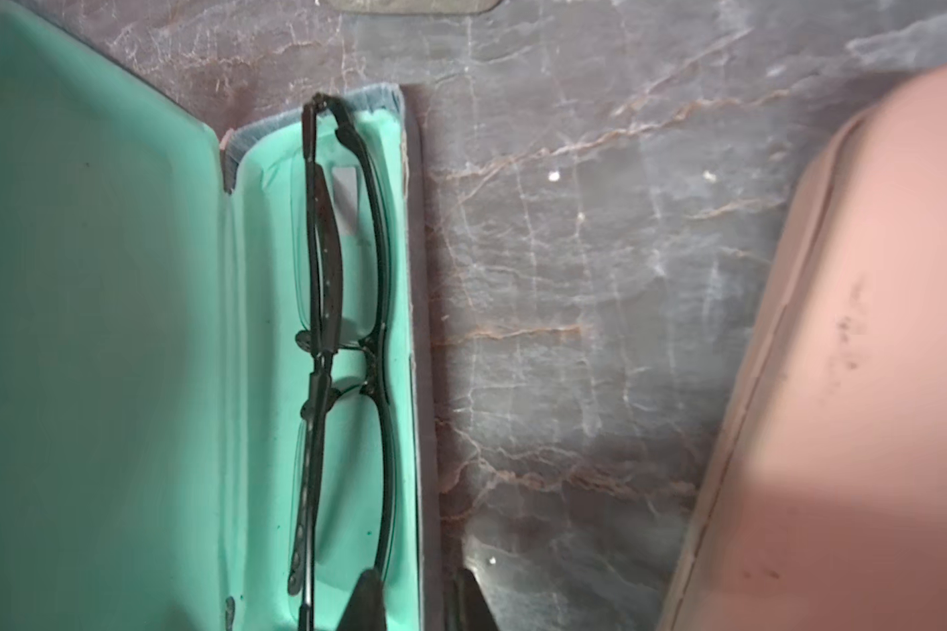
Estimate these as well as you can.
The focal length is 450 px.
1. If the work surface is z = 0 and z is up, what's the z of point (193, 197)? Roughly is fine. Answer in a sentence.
It's 3 cm up.
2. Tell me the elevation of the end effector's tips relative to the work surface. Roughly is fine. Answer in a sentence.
The drop is 4 cm.
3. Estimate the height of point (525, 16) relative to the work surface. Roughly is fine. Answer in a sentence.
It's 0 cm up.
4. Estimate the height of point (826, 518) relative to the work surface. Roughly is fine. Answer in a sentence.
Its height is 3 cm.
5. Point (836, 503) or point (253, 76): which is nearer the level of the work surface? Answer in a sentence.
Point (253, 76) is lower.
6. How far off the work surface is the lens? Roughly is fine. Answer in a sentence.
The camera is at 13 cm.
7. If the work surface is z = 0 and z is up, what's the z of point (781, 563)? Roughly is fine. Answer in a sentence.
It's 3 cm up.
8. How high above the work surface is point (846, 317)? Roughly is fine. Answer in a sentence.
It's 3 cm up.
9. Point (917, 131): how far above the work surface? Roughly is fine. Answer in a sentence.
It's 3 cm up.
